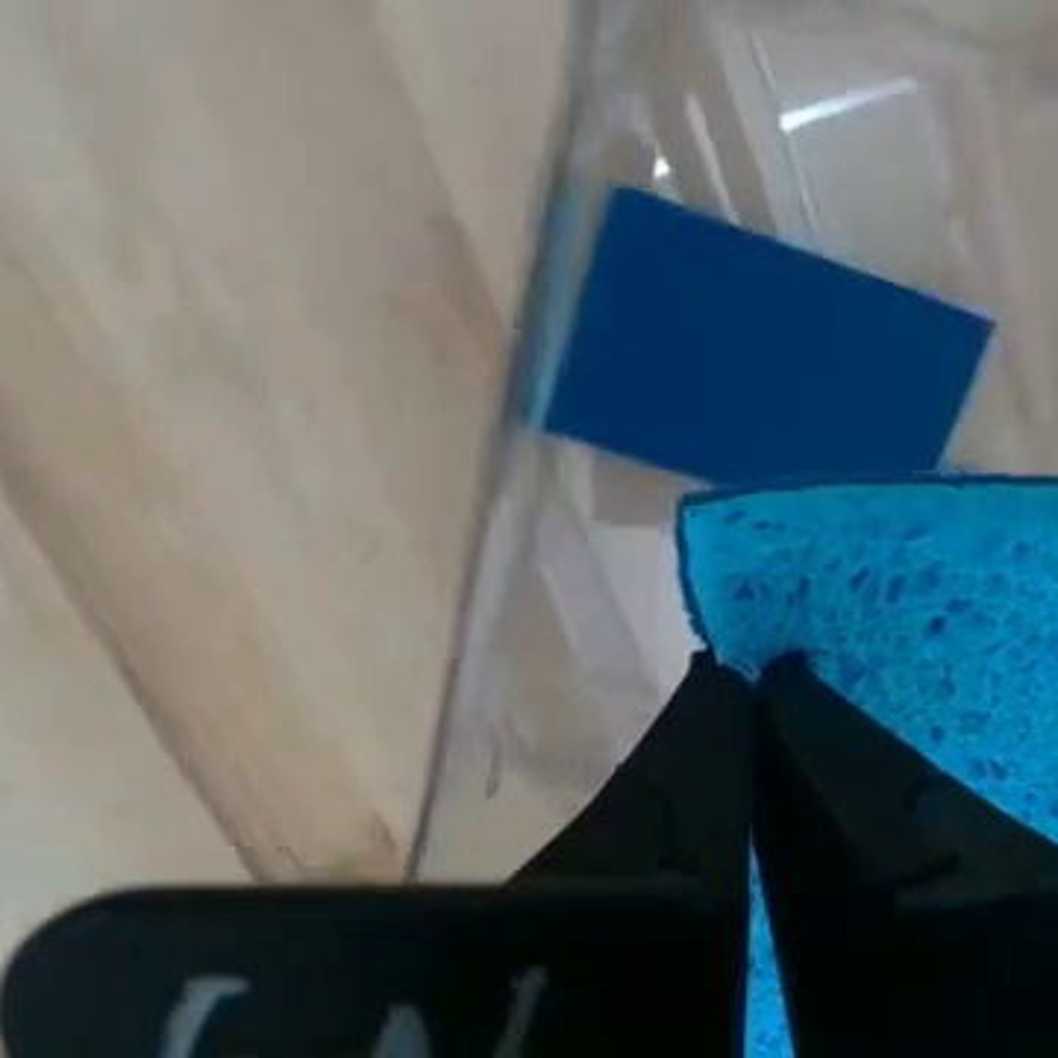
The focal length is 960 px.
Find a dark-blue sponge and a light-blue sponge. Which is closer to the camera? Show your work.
Dark-blue sponge: at (765, 351), depth ≈ 24.4 cm
Light-blue sponge: at (983, 648), depth ≈ 10.7 cm
Comparison: 10.7 < 24.4
Closer to the camera: light-blue sponge
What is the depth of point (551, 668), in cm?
28.1
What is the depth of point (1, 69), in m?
0.219
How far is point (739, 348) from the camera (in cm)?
24.3
